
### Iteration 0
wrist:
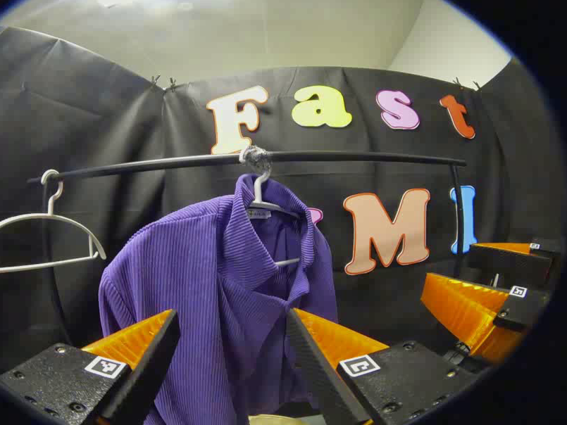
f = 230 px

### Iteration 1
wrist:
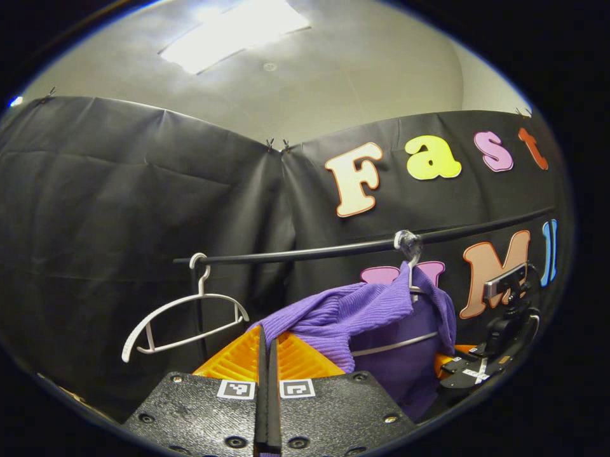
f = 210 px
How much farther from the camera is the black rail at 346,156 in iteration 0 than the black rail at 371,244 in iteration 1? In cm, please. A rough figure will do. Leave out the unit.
5
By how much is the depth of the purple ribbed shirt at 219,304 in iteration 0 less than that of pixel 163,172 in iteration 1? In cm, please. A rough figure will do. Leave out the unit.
31

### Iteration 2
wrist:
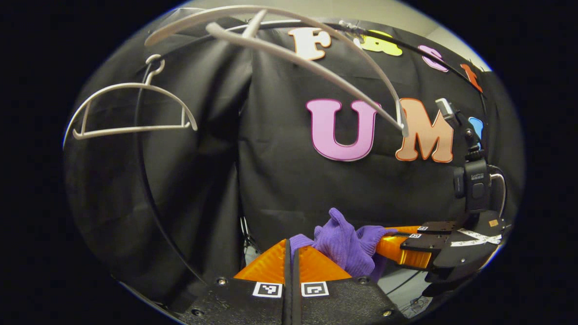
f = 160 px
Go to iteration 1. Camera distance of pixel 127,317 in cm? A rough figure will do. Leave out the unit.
32
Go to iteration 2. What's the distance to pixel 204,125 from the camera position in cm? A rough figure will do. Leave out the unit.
52
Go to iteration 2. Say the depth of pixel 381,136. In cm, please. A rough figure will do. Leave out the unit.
49
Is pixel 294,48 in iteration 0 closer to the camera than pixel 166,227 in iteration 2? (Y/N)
N.
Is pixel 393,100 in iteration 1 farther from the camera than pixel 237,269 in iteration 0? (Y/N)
Y.
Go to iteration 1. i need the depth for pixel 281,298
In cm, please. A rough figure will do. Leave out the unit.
77
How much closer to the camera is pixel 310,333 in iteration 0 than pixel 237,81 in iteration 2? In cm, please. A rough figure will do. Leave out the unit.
52
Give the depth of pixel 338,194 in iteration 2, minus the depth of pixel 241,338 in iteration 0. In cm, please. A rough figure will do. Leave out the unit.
37
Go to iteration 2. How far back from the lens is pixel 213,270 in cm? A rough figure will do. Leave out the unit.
50
